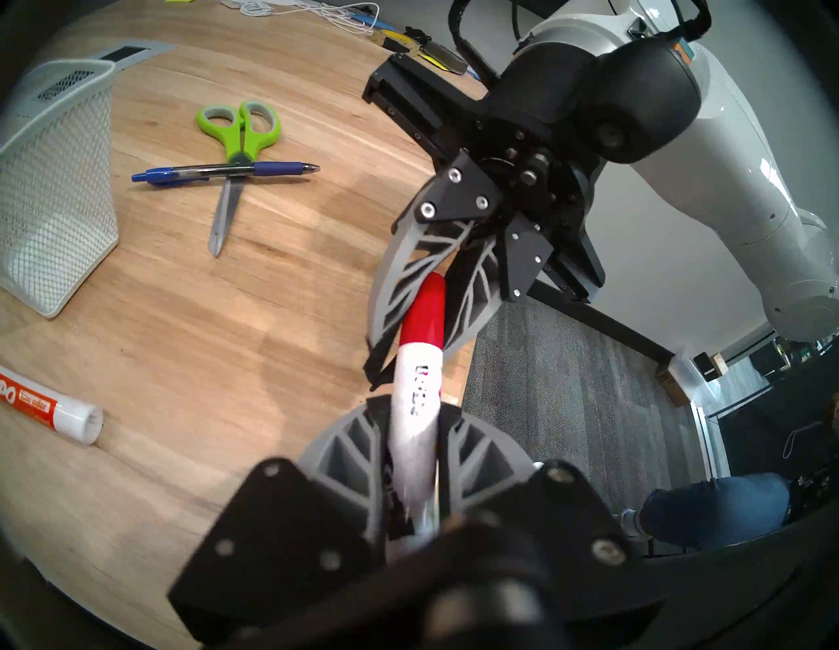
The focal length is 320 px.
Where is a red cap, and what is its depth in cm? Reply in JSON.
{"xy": [423, 321], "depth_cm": 12.4}
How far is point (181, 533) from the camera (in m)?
0.113
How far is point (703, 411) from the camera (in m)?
1.668
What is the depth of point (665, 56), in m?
0.075
